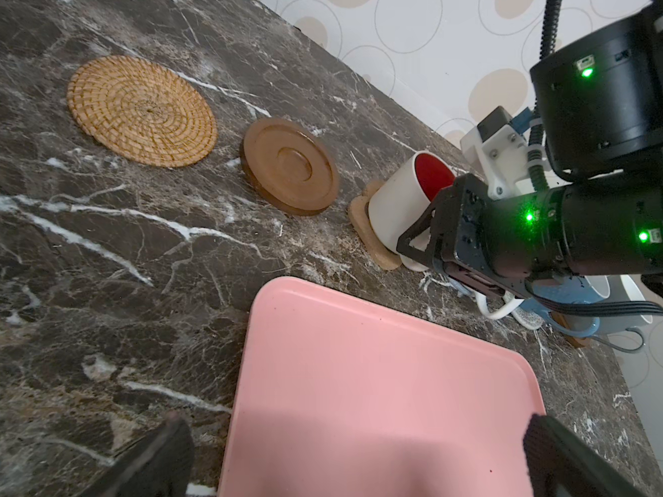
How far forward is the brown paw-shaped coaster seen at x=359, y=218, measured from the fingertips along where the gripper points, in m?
That'd be 0.292 m.
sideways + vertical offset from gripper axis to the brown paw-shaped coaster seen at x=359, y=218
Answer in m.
It's 0.005 m to the right and 0.056 m down.
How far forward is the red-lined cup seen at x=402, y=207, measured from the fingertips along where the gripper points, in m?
That'd be 0.262 m.
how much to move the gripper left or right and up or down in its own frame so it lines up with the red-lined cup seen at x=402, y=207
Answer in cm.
In the gripper's frame, pointing the fingers straight at the red-lined cup seen at x=402, y=207 calls for a shift of 4.8 cm to the right and 3.2 cm down.
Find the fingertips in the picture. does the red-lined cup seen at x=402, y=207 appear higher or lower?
In the picture, the red-lined cup seen at x=402, y=207 appears higher than the fingertips.
